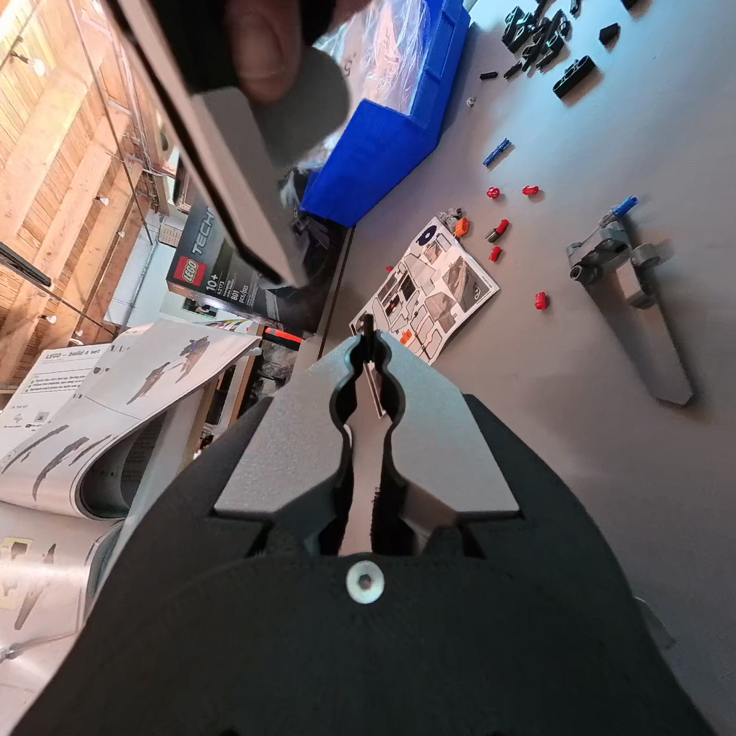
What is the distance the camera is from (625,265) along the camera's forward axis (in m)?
0.142

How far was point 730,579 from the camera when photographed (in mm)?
97

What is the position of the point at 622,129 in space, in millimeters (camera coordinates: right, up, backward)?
(142, 133, -173)

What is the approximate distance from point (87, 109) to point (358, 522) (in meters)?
6.809

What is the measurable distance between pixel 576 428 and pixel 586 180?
147mm

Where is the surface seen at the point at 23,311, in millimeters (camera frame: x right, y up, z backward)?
(-4737, 778, -4247)

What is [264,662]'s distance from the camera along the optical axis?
1.62 inches

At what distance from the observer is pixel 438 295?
0.883 ft

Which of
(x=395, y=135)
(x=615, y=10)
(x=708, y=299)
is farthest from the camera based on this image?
(x=395, y=135)

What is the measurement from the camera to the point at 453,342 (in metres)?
0.244

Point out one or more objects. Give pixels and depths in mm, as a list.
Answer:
- grey panel (633, 310): 140 mm
- blue bin (382, 159): 408 mm
- small black pin (368, 327): 136 mm

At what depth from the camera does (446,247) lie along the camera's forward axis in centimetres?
28.3

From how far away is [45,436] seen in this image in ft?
1.044

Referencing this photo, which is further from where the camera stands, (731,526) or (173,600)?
(731,526)

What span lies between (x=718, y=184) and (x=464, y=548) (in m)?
0.182

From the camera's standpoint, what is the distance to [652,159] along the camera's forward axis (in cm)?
15.4

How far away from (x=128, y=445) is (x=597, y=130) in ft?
1.361

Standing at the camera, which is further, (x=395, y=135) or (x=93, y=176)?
(x=93, y=176)
